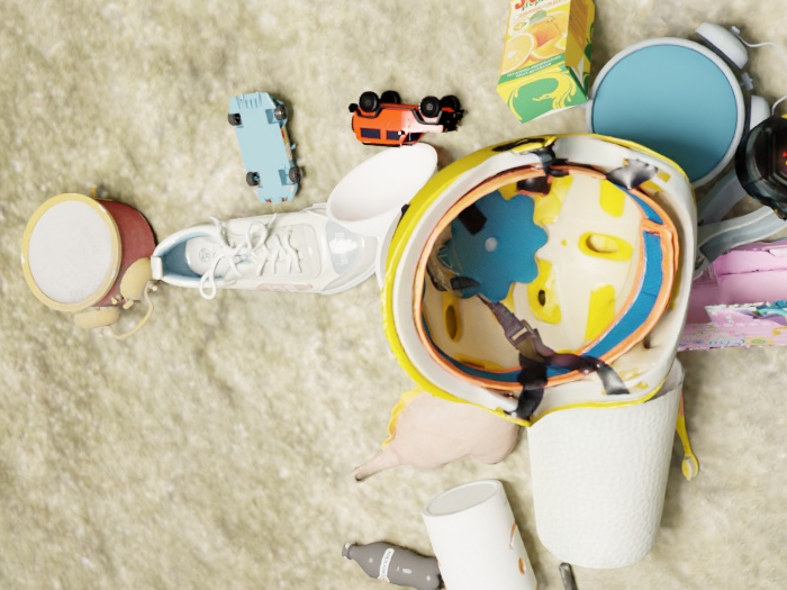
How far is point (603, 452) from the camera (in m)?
0.805
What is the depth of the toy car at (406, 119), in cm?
91.3
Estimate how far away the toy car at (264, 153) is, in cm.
98.5
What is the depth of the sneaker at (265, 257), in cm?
97.5
